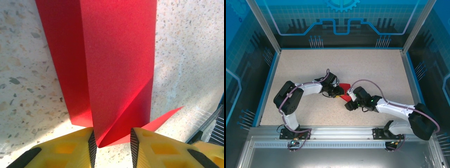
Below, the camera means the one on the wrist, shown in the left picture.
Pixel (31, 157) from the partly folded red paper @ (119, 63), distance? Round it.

3 inches

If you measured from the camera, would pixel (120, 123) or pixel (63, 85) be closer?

pixel (63, 85)

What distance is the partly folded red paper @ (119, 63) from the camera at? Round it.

4 inches

